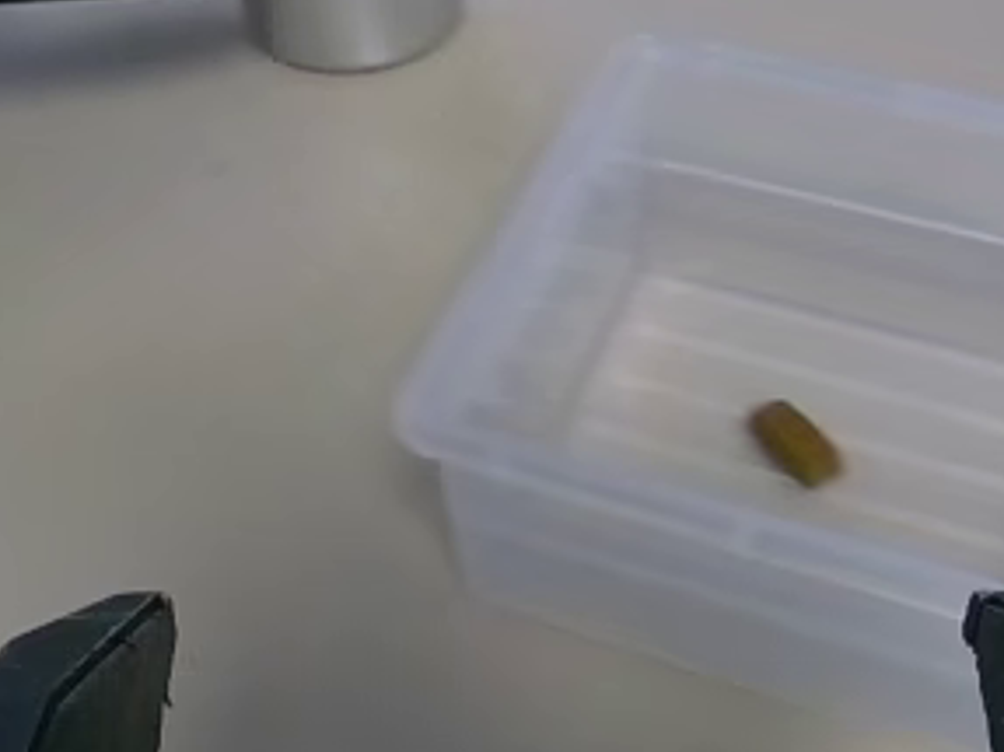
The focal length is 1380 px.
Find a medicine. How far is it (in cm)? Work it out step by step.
Pixel: (788, 442)
Opposite edges: (758, 408), (832, 482)
Apparent size = sqrt((832 - 758)^2 + (482 - 408)^2) = 105 px
Actual size: about 1.9 cm
Depth = focal length * actual size / apparent size = 1380 * 1.9 / 105 = 25.0 cm
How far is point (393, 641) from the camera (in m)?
0.224
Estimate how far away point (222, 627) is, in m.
0.227
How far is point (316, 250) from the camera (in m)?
0.283
